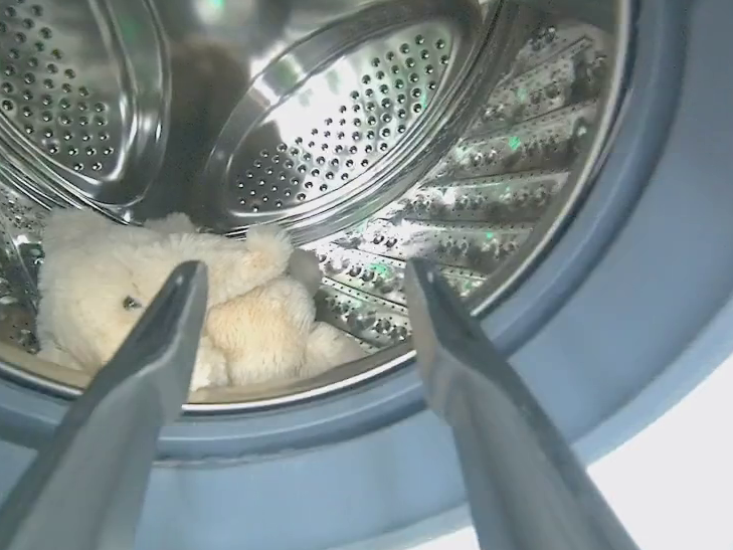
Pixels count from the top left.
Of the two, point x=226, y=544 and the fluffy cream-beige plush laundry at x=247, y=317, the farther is the fluffy cream-beige plush laundry at x=247, y=317.
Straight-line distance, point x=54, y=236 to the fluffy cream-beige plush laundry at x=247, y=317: 13 centimetres.
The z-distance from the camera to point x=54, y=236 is 29 centimetres.
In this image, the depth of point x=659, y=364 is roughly 19 centimetres.
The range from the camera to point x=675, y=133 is 19 centimetres.
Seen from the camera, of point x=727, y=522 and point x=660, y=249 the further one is point x=727, y=522.
